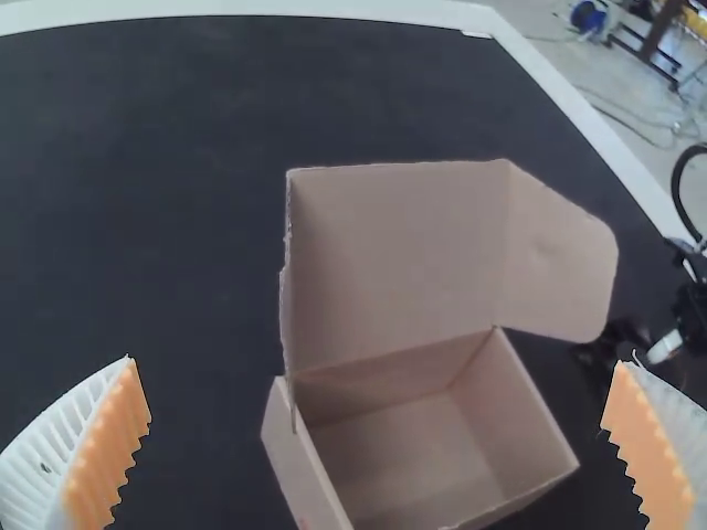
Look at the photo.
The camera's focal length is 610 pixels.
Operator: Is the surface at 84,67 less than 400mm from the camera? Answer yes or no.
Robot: No
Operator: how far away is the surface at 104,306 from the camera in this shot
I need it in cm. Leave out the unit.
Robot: 45.3
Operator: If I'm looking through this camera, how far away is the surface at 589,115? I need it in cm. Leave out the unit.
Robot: 98.3
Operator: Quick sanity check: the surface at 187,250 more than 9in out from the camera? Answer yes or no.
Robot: Yes
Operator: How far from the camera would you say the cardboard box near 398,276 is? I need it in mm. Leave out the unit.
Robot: 378
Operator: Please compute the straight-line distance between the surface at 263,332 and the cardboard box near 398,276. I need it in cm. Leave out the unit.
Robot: 16.1
